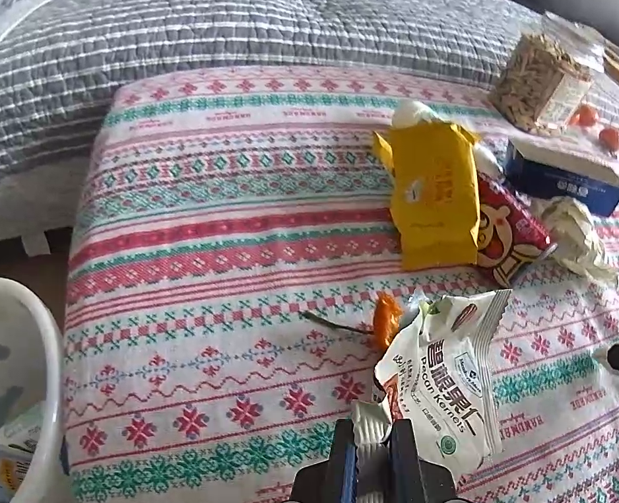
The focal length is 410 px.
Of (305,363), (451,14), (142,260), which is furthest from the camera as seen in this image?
(451,14)

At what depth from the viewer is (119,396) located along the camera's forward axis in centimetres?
18.8

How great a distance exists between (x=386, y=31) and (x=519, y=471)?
0.498 m

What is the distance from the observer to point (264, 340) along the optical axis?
0.728ft

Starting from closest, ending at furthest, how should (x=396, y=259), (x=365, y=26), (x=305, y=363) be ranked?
(x=305, y=363) < (x=396, y=259) < (x=365, y=26)

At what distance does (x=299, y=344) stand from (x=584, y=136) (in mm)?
535

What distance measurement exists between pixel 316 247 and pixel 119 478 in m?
0.184

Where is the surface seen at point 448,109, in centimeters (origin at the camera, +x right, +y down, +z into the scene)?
(15.0, -16.8, 42.3)

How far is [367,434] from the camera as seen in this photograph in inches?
4.52

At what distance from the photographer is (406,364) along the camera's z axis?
131mm

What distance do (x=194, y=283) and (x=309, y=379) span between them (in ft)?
0.301

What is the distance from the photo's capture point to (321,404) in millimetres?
200

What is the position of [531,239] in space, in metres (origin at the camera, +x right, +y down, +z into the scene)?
(0.145, -0.012, 0.240)

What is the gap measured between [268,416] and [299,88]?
1.048 feet

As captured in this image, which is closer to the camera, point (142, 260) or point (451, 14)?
point (142, 260)

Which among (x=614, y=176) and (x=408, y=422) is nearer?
(x=408, y=422)

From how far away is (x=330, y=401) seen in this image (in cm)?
20.2

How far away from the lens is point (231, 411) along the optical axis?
193 mm

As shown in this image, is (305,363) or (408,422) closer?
(408,422)

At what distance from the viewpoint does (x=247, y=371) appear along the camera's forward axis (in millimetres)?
208

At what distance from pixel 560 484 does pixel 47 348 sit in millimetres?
322

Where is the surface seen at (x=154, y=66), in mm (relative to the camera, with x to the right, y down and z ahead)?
(-180, -214, 402)

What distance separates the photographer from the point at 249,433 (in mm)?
186
